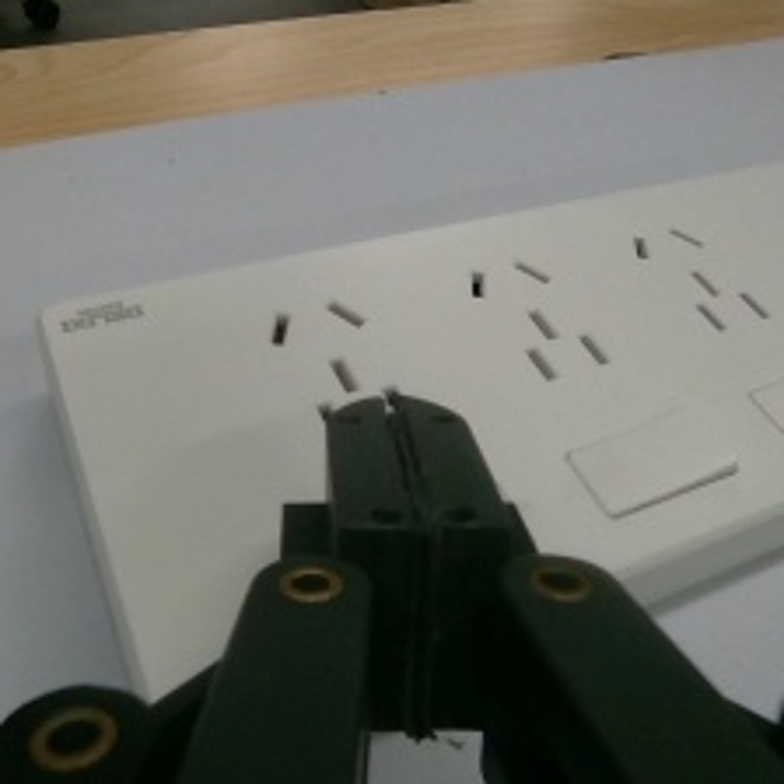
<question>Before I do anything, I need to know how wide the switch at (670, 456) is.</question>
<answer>~0.013 m</answer>
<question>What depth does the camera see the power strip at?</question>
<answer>~0.152 m</answer>
